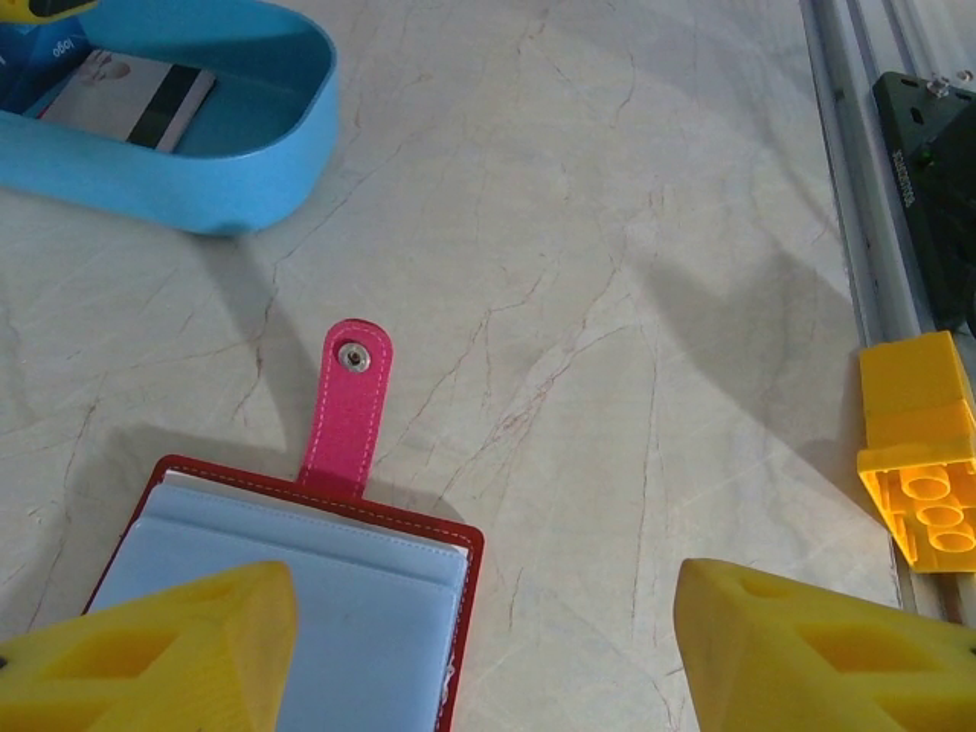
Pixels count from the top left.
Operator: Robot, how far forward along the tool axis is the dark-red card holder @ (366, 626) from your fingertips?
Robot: Around 0.049 meters forward.
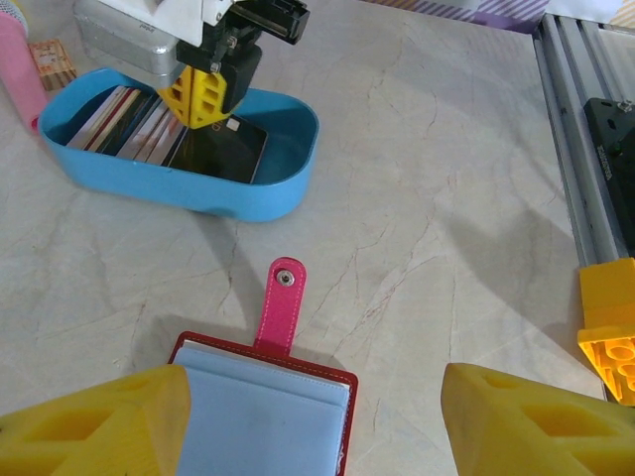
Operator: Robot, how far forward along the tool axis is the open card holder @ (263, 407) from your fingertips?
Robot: Around 0.073 meters forward.
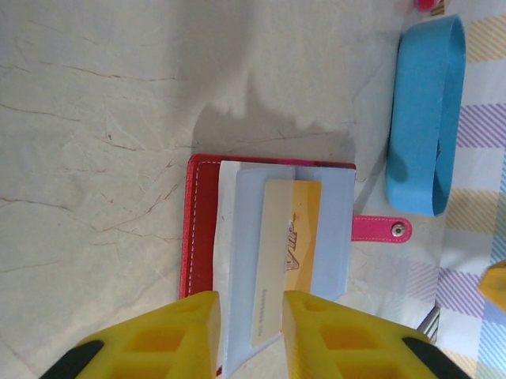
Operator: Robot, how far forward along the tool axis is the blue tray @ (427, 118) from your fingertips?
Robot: Around 0.204 meters forward.
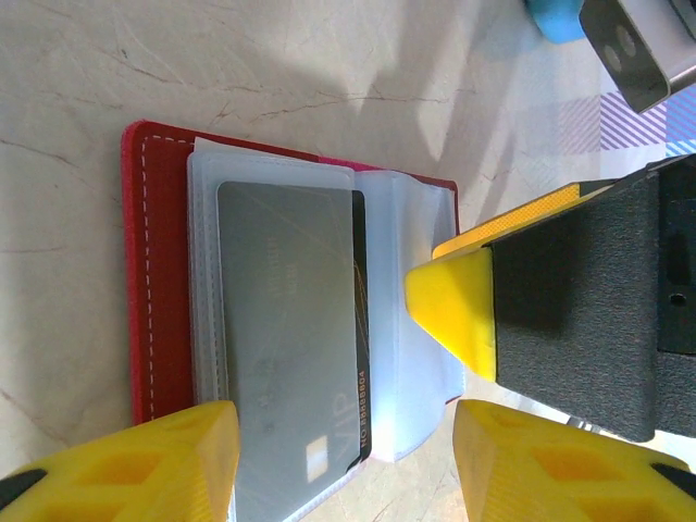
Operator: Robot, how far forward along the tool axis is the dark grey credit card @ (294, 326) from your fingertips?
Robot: Around 0.024 meters forward.
